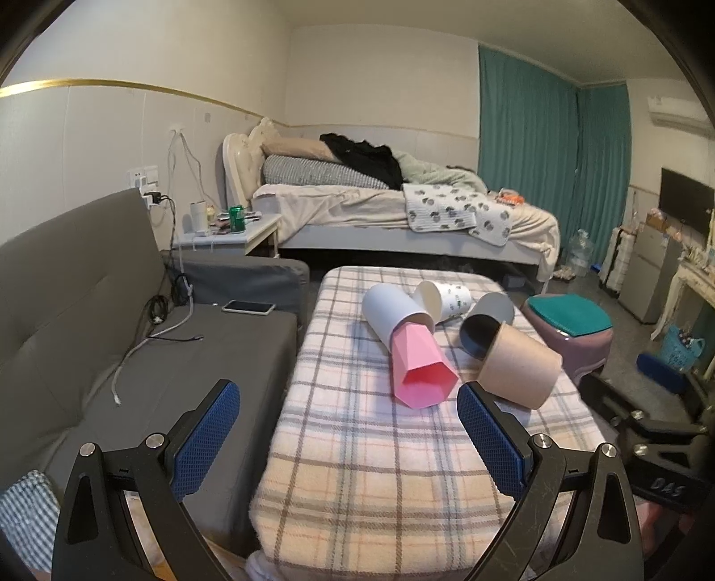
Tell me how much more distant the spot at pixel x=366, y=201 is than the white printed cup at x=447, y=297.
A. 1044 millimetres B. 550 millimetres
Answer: A
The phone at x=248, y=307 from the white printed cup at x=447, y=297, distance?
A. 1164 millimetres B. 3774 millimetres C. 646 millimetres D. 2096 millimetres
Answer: C
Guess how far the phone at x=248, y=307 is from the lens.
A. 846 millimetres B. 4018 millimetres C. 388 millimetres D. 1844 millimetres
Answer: A
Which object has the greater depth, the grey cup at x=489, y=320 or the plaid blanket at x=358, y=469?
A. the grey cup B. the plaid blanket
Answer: A
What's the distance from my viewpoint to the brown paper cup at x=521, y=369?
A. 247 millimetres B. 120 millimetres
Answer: A
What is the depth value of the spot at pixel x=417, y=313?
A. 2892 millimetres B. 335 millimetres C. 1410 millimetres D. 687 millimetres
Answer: B
